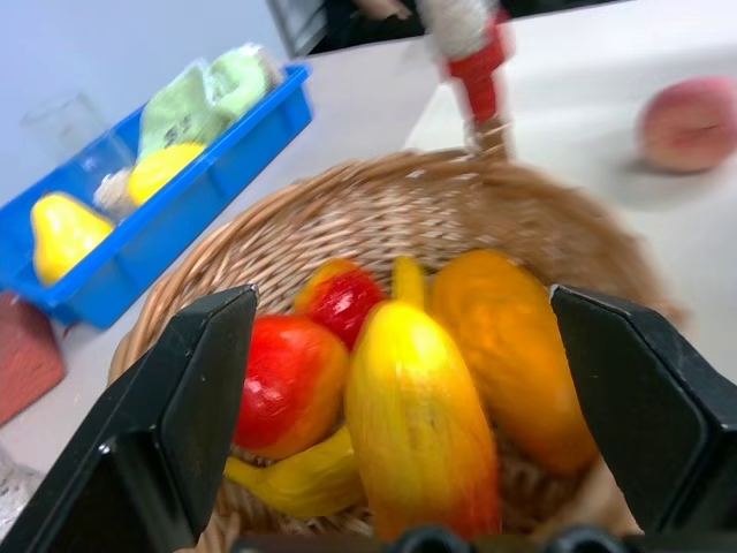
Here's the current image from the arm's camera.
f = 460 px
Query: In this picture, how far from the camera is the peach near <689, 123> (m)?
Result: about 0.27 m
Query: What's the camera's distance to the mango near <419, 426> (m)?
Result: about 0.15 m
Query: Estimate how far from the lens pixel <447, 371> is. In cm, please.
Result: about 16 cm
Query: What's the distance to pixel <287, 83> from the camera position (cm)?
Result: about 50 cm
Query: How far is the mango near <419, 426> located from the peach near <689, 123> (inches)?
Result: about 10 in
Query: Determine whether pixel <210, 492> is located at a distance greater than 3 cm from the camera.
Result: yes
